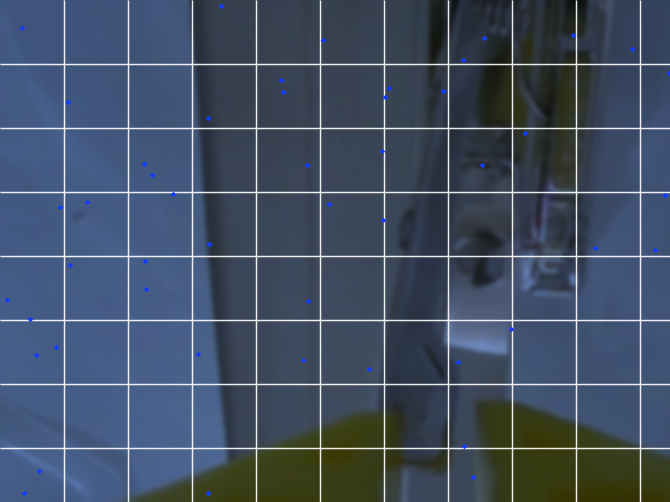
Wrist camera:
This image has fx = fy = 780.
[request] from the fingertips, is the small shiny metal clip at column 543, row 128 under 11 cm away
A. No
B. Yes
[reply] B
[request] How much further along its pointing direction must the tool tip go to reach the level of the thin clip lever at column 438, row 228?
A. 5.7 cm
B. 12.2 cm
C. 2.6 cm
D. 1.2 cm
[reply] C
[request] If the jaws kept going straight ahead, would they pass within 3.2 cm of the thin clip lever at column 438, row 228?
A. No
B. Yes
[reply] B
